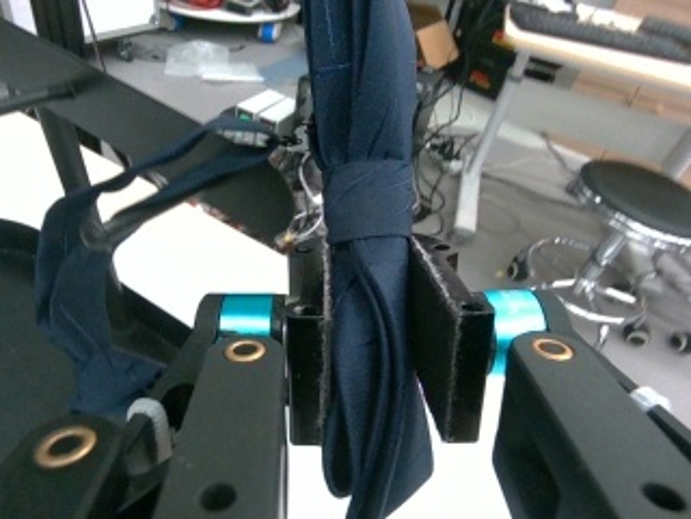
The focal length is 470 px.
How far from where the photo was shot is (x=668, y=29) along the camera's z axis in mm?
1332

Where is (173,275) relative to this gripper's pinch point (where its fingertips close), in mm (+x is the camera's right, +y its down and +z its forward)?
(-135, 6, 241)

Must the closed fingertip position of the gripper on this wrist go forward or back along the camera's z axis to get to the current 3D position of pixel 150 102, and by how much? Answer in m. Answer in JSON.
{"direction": "forward", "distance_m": 0.019}

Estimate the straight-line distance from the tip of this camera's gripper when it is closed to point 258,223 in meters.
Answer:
0.035

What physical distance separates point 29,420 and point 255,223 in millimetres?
207

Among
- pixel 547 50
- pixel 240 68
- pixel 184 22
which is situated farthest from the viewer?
pixel 184 22

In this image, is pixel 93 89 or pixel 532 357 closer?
pixel 532 357

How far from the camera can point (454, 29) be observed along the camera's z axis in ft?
8.247

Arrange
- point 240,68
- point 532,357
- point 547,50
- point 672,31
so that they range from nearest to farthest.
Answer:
1. point 532,357
2. point 547,50
3. point 672,31
4. point 240,68

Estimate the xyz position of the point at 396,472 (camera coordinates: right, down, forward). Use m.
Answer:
(0.010, 0.044, 0.098)

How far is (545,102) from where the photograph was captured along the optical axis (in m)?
1.607

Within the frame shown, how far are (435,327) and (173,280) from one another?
30.3cm

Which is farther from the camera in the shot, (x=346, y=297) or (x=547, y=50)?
(x=547, y=50)

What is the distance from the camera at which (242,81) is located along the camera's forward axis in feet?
7.004

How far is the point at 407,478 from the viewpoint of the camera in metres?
0.101

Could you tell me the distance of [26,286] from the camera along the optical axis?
11.89 inches

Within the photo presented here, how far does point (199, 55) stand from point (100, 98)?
2.362 meters

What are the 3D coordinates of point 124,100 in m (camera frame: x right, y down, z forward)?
(-0.067, -0.048, 0.137)

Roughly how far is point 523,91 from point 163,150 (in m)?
1.692

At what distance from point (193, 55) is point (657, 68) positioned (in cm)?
189.4

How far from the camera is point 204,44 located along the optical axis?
2.301 m

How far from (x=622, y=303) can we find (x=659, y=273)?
0.263 meters

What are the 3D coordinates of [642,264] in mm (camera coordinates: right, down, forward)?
(948, 17, 1552)

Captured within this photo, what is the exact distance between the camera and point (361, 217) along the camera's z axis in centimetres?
9.6

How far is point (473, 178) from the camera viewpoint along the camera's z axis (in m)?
1.773

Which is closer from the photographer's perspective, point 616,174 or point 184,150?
point 184,150

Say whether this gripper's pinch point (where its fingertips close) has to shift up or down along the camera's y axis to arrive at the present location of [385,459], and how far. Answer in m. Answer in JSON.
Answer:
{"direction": "down", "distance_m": 0.034}
